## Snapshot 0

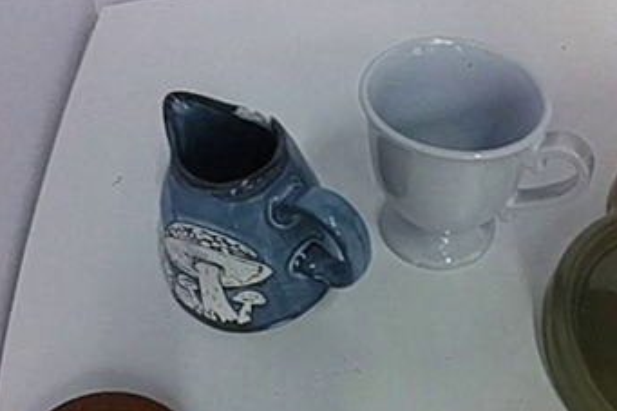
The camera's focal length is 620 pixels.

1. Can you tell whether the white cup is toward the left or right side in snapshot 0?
Right
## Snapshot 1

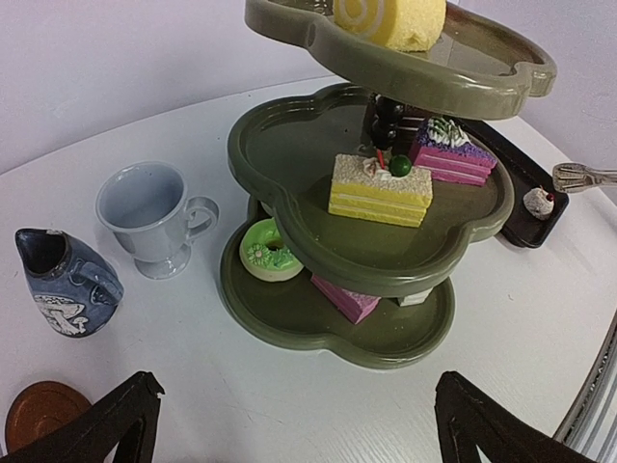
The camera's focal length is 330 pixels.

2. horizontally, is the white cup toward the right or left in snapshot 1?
Left
